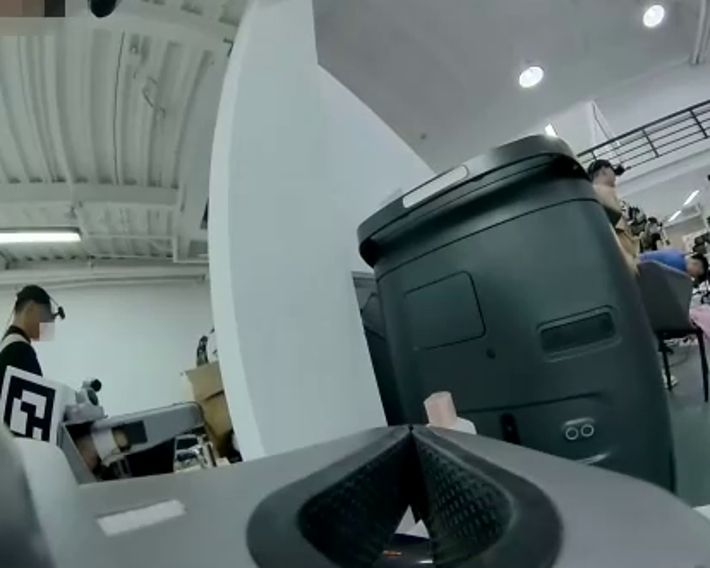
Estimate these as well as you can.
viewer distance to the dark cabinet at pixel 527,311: 35.1 centimeters
